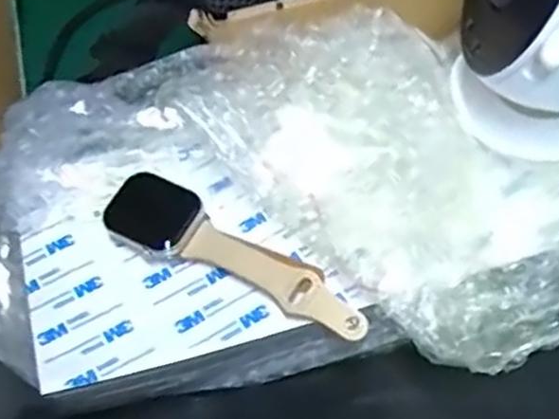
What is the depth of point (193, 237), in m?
0.30
